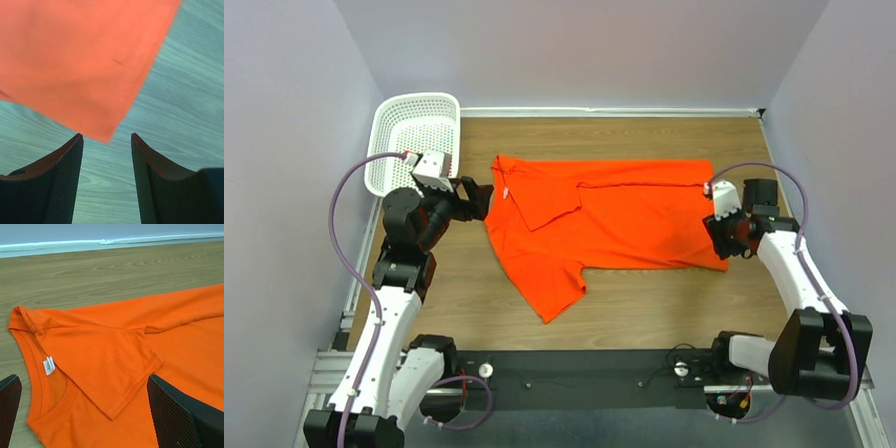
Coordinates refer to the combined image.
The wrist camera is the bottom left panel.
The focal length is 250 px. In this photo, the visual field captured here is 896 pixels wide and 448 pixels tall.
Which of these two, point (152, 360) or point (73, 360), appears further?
point (152, 360)

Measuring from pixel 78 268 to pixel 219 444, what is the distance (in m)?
0.56

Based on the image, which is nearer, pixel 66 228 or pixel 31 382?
pixel 31 382

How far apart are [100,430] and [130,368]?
0.409ft

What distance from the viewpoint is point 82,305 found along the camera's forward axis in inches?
20.47

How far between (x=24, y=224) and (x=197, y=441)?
594 millimetres

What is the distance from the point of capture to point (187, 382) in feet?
1.55

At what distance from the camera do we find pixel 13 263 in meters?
0.54

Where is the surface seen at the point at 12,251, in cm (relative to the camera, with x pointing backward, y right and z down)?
(-57.3, -22.7, -19.3)

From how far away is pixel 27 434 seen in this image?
0.35 metres

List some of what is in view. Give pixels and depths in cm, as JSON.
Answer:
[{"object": "t-shirt", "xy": [98, 358], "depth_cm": 45.0}]

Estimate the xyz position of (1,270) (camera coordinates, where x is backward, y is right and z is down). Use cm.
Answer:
(-52.2, -23.1, -13.6)

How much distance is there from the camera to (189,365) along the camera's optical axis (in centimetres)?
49.3

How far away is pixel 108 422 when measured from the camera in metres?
0.39

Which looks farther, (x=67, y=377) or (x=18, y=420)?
(x=67, y=377)

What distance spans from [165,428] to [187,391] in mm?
373

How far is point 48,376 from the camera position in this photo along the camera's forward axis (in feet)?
1.34

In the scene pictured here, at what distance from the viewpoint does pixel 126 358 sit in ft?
1.52
